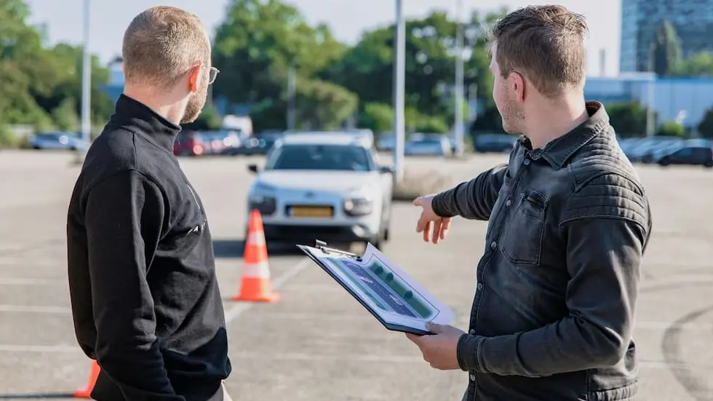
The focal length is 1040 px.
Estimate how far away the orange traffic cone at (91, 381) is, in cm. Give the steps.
Edge pixels: (96, 361), (74, 398)
Real size ~ 24.8 cm
Size in the image = sqrt((96 - 74)**2 + (398 - 361)**2) = 43 px
Distance from the camera = focal length * real size / size in the image = 1040 * 24.8 / 43 = 599.8 cm
